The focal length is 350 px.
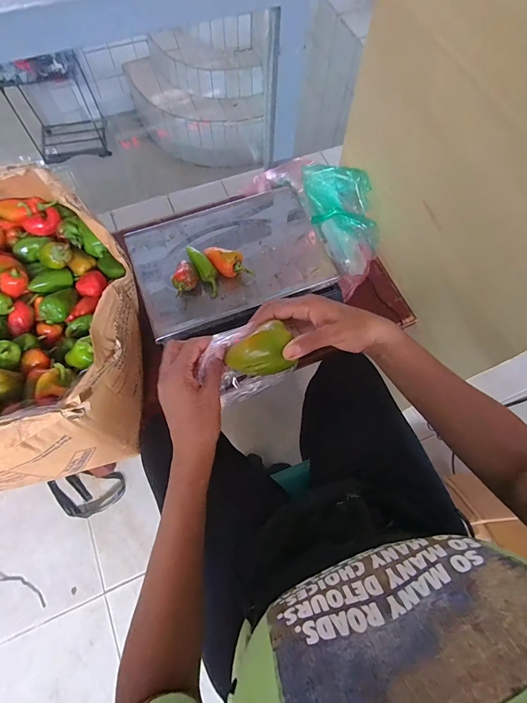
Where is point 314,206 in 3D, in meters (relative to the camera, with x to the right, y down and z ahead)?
(0.103, -0.291, 0.691)

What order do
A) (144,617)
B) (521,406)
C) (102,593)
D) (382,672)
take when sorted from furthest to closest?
1. (521,406)
2. (102,593)
3. (144,617)
4. (382,672)

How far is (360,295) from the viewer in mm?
744

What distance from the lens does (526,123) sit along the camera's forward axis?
379 mm

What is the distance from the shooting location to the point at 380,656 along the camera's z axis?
23.0 cm

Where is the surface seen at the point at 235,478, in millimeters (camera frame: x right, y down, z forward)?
(-40, 185, 502)

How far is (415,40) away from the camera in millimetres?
471

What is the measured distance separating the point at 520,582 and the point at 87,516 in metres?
1.002

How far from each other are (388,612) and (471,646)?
0.055 meters

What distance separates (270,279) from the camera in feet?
1.991

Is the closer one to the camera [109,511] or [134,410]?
[134,410]

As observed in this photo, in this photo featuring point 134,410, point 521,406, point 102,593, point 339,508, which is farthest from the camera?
point 521,406

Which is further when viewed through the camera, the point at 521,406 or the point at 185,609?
the point at 521,406

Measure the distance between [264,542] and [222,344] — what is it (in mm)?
271

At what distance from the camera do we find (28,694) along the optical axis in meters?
0.805

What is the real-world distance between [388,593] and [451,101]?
1.873ft

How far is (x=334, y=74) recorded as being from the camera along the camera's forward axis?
2.206 ft

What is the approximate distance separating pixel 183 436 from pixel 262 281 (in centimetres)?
33.7

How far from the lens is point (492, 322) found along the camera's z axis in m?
0.530

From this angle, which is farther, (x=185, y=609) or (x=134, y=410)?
(x=134, y=410)

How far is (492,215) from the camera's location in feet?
1.548

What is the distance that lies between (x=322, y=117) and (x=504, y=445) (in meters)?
0.719

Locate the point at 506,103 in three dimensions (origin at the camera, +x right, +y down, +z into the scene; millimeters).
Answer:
(275, -280, 391)
